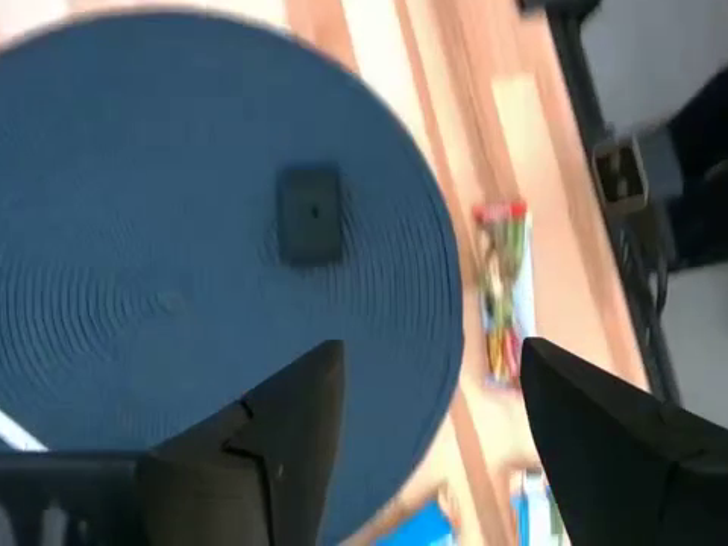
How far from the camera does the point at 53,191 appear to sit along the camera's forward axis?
0.323 metres

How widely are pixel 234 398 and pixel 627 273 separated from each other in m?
0.282

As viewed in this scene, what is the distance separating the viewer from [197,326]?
0.322 meters

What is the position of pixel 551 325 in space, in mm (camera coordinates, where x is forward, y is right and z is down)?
(334, 131, 37)

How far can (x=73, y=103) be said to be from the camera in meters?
0.328

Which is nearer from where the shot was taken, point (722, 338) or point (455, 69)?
point (455, 69)

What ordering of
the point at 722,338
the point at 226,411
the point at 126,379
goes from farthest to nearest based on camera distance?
1. the point at 722,338
2. the point at 126,379
3. the point at 226,411

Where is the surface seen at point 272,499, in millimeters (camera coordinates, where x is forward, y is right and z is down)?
(62, -11, 29)

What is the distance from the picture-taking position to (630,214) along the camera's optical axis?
31.3 centimetres

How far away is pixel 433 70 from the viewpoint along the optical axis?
34.4 cm

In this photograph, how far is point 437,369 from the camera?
327 mm

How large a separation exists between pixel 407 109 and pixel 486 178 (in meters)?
0.072

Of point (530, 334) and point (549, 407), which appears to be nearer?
point (549, 407)

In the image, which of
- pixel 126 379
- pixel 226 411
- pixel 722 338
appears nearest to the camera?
pixel 226 411

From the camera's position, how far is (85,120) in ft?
1.075

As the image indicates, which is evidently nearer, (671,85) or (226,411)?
(226,411)

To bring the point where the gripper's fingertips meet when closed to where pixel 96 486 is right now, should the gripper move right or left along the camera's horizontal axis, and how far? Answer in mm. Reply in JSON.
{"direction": "left", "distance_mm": 36}

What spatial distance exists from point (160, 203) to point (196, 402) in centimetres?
13.0

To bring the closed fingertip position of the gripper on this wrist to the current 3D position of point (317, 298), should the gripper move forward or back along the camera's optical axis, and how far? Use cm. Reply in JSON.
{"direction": "forward", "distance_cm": 21.8}

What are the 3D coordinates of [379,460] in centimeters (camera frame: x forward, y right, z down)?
(32.1, 1.1, 12.3)

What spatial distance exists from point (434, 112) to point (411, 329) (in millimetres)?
151

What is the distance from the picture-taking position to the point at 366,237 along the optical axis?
0.331 meters

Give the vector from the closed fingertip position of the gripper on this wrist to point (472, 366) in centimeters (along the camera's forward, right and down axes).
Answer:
(22.1, 5.7, 4.3)

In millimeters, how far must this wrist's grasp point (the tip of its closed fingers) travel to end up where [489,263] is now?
222

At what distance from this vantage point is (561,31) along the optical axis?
35.0 cm

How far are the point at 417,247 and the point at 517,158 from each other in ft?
0.319

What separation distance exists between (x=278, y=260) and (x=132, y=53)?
167 millimetres
